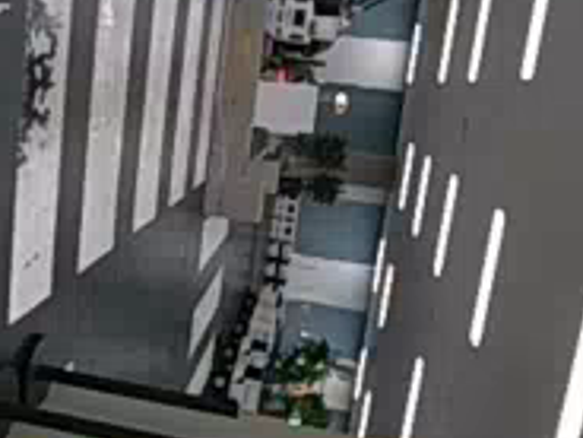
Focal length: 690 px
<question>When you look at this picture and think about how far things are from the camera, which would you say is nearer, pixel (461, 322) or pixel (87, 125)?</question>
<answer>The closer one is pixel (87, 125).</answer>
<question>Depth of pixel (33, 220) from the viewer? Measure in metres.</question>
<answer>Its depth is about 2.58 meters.</answer>
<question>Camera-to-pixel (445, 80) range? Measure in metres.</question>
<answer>Pixel (445, 80) sits about 10.48 meters away.</answer>
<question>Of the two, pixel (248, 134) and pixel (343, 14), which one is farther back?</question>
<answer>The more distant is pixel (343, 14).</answer>
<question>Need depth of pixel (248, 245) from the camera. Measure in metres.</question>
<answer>11.89 meters from the camera.</answer>
